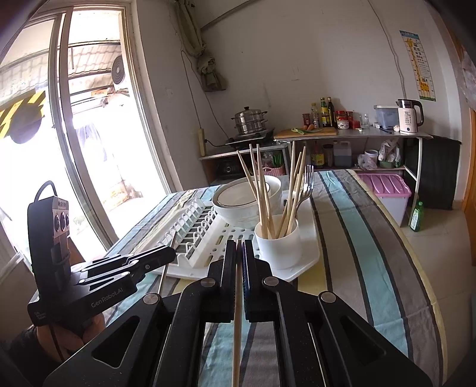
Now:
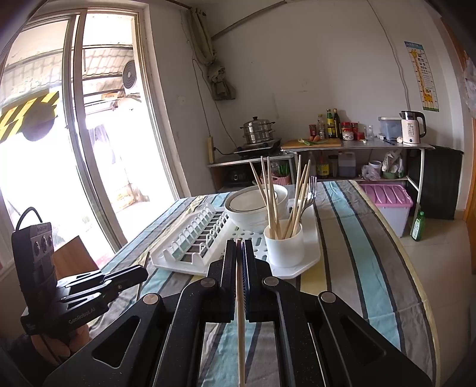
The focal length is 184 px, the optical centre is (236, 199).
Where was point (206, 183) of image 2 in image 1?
[198, 176]
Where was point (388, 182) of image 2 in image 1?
[385, 172]
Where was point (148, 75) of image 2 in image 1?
[135, 69]
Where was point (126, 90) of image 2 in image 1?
[116, 86]
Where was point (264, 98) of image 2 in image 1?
[256, 88]
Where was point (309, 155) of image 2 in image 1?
[303, 145]
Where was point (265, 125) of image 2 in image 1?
[257, 115]
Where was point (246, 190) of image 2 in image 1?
[234, 183]
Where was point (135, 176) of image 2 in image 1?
[128, 172]
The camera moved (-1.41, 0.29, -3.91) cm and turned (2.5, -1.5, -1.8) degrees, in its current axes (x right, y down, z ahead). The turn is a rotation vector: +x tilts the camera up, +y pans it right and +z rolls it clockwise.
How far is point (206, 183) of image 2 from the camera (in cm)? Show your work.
In image 1: (198, 176)
Lens distortion: small
With the camera's turn undone = (198, 176) rotated by (-2.5, 1.5, 1.8) degrees = (204, 183)
Parallax in x = 204 - 206 = -2 px, too small to triangulate
Estimated depth: about 155.0 cm
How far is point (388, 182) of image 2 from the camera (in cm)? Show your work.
In image 1: (385, 172)
Lens distortion: too large to triangulate
Estimated depth: about 114.9 cm
